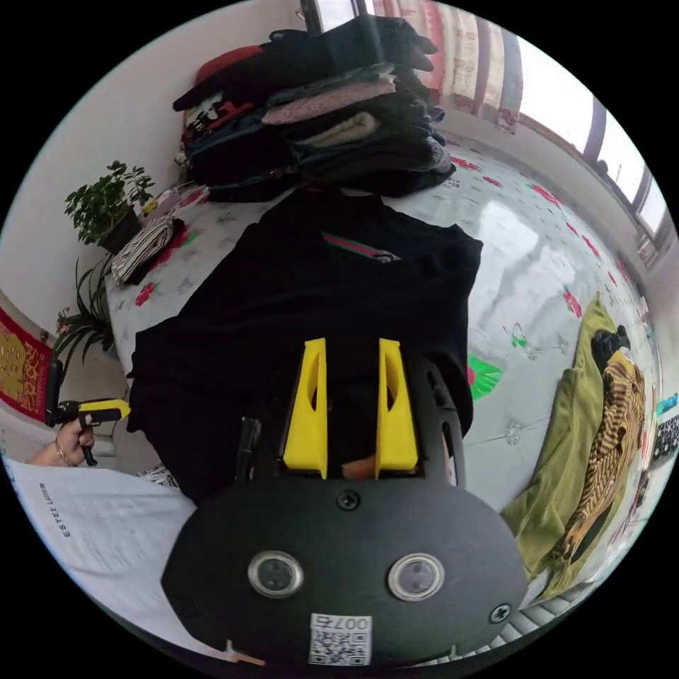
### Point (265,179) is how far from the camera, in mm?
Approximately 439mm

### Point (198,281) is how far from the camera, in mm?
Approximately 370mm

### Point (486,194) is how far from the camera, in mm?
Approximately 440mm

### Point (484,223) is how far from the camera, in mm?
Approximately 372mm

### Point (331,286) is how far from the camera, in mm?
Approximately 308mm

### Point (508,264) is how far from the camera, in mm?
Approximately 317mm

